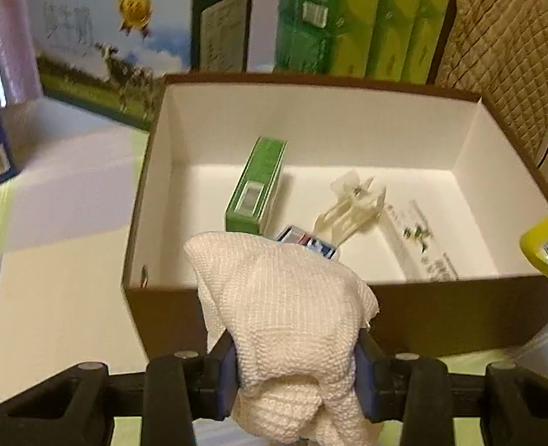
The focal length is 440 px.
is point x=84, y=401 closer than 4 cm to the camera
nope
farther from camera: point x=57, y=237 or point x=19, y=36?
point x=19, y=36
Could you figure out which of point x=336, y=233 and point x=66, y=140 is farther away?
point x=66, y=140
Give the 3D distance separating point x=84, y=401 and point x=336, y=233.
approximately 34.7 cm
